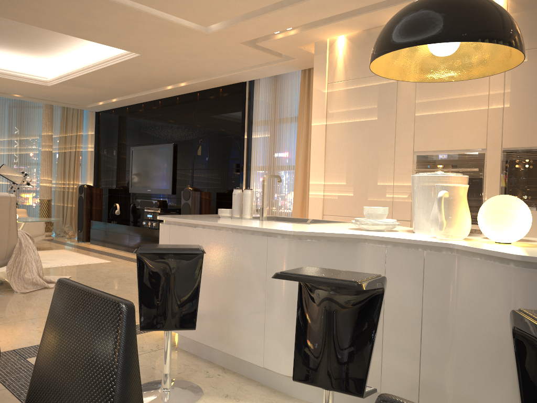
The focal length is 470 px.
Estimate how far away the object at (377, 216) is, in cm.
258.4
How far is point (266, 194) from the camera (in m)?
3.121
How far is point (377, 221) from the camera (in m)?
2.578
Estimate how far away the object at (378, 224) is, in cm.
258.5
